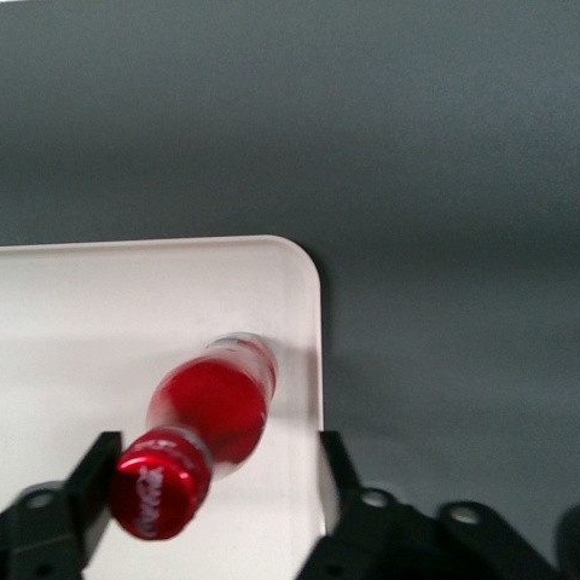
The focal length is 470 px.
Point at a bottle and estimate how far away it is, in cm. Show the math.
Pixel: (207, 411)
Edges: (153, 397), (231, 470)
Size in the image = sqrt((231 - 153)**2 + (470 - 397)**2) = 107 px
Real size ~ 4.2 cm
Depth = focal length * real size / size in the image = 470 * 4.2 / 107 = 18.4 cm
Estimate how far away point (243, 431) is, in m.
0.185
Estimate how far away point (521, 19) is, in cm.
28.6
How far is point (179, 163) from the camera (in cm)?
31.6
